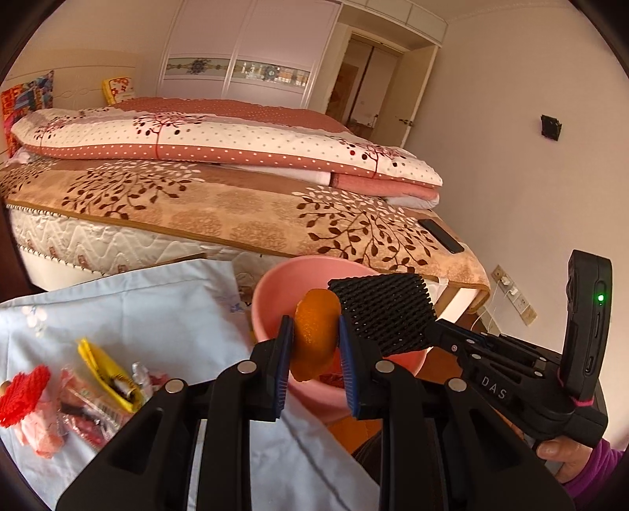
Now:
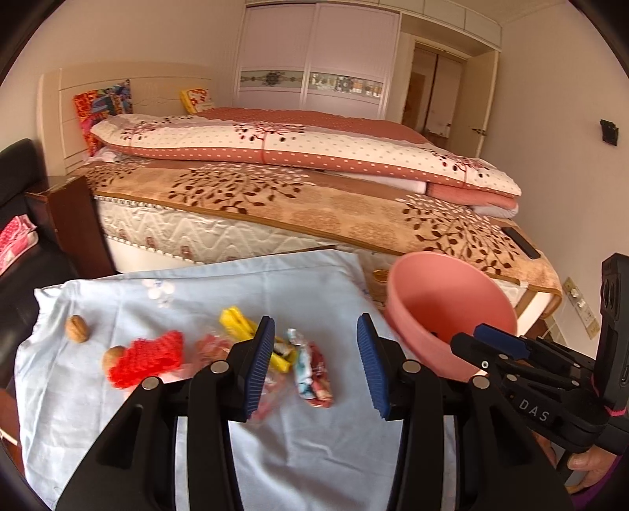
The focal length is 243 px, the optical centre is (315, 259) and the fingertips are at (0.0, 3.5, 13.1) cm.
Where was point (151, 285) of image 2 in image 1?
[29, 313]
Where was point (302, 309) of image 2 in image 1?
[159, 334]
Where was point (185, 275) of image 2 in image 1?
[55, 299]
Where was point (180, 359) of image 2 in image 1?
[32, 401]
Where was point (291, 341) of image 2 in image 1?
[133, 379]
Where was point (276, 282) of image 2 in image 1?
[135, 303]
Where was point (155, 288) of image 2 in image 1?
[32, 315]
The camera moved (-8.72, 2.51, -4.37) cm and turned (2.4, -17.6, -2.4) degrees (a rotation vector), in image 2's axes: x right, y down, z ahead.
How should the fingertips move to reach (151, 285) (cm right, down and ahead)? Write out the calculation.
Match in image 1: (29, 313)
Lens distortion: too large to triangulate
Depth by eye ≈ 26.7 cm
Right of the camera ≈ -21.7 cm
Down from the camera ≈ 3.5 cm
From the fingertips = (right, down, depth) − fingertips = (-21.7, 3.5, 26.7) − (0.0, 3.5, 13.1) = (-21.7, 0.0, 13.6) cm
Would the fingertips close on that exact spot? no
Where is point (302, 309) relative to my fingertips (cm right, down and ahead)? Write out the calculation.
Match in image 1: (159, 334)
Lens distortion: too large to triangulate
Depth by eye ≈ 30.1 cm
Right of the camera = (x − centre x) × depth ÷ focal length = (302 − 315) × 30.1 ÷ 243 = -1.6 cm
Down from the camera = (y − centre y) × depth ÷ focal length = (309 − 259) × 30.1 ÷ 243 = 6.2 cm
From the fingertips = (right, down, depth) − fingertips = (-1.6, 6.2, 30.1) − (0.0, 3.5, 13.1) = (-1.6, 2.7, 17.0) cm
Would the fingertips close on that exact spot? no
